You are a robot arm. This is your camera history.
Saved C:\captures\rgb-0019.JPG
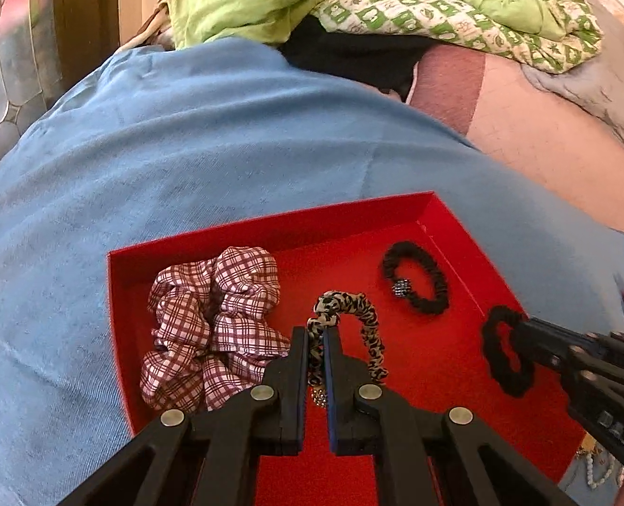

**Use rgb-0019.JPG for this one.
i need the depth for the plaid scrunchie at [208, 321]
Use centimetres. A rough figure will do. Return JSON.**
{"answer_cm": 13}

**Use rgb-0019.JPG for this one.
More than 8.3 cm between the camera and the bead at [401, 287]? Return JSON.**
{"answer": true}

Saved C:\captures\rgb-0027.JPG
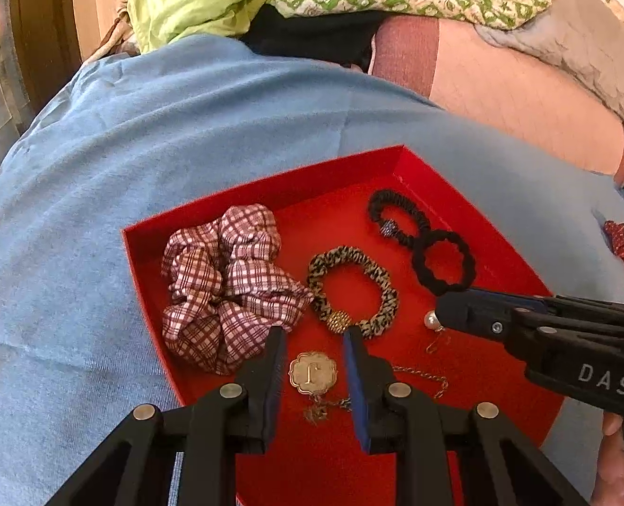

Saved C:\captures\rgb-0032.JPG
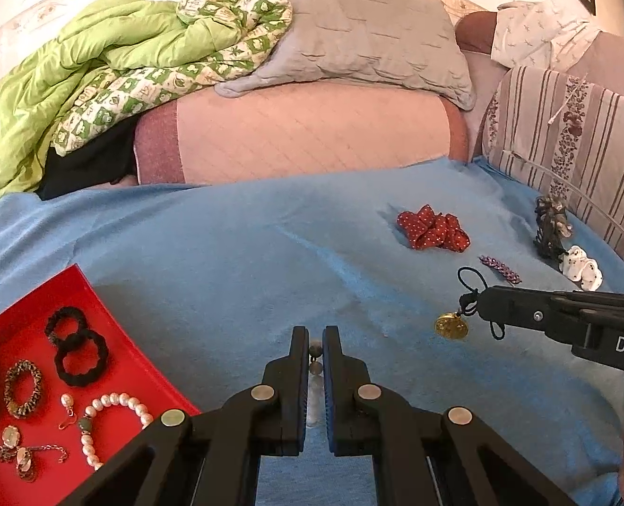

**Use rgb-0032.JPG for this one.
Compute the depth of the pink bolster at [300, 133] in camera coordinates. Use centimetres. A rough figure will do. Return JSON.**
{"answer_cm": 53}

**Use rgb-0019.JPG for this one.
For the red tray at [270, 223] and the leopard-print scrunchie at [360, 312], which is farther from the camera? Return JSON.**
{"answer": "red tray"}

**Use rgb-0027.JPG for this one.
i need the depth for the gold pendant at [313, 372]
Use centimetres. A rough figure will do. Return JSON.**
{"answer_cm": 11}

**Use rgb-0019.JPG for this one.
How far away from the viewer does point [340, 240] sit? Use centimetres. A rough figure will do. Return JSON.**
{"answer_cm": 21}

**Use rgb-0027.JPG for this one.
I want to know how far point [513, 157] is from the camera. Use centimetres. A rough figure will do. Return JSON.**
{"answer_cm": 36}

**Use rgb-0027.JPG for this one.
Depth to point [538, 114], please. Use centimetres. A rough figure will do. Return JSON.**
{"answer_cm": 41}

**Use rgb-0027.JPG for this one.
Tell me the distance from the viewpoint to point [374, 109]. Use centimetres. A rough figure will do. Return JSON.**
{"answer_cm": 35}

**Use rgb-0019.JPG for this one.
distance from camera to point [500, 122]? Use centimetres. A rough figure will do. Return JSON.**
{"answer_cm": 38}

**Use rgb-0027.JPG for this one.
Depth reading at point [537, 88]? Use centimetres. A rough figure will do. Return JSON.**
{"answer_cm": 38}

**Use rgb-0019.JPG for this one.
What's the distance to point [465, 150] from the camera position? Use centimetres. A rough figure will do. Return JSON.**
{"answer_cm": 38}

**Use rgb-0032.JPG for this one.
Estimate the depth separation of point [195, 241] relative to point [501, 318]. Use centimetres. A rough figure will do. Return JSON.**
{"answer_cm": 22}

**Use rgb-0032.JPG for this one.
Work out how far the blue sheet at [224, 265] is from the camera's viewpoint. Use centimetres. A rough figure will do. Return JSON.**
{"answer_cm": 31}

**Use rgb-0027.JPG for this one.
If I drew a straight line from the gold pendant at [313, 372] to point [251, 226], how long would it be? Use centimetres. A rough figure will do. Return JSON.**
{"answer_cm": 9}

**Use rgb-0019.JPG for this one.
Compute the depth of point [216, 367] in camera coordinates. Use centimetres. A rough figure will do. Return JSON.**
{"answer_cm": 12}

